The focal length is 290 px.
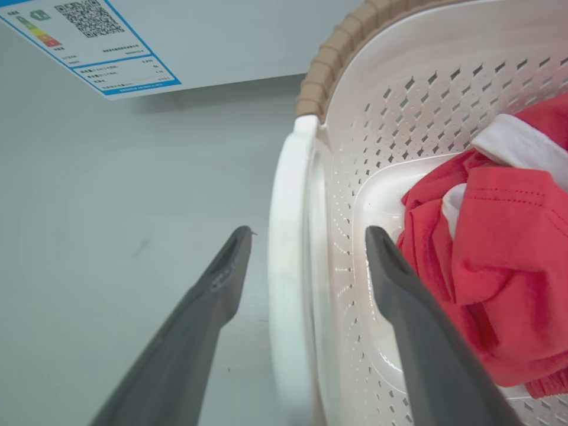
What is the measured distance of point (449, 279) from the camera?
0.479ft

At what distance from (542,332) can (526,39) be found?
14.0cm

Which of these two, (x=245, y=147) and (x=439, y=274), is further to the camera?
(x=245, y=147)

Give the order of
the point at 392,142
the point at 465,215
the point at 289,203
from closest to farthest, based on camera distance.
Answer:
the point at 289,203 → the point at 465,215 → the point at 392,142

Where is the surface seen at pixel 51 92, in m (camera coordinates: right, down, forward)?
(-0.248, -0.129, 0.322)

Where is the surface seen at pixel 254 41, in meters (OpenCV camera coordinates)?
(-0.020, -0.119, 0.206)

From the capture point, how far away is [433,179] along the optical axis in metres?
0.189

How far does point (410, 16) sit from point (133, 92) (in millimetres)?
234

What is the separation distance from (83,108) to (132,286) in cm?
19.4

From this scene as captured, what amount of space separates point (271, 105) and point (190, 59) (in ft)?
0.274

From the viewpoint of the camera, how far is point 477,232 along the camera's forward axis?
136 mm

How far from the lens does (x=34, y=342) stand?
0.273 meters

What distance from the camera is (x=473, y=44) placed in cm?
13.1

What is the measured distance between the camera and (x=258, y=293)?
9.93 inches

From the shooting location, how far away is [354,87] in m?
0.134

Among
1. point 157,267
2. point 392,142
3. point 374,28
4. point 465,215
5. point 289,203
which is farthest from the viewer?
point 157,267

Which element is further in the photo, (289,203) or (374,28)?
(374,28)

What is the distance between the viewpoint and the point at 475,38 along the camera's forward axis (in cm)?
12.8

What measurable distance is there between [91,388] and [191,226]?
17.0 centimetres

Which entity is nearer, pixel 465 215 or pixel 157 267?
pixel 465 215

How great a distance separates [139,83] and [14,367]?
0.288 m

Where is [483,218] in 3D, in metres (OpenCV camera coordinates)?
(0.100, 0.002, 0.136)

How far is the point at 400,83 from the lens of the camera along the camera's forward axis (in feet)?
0.488
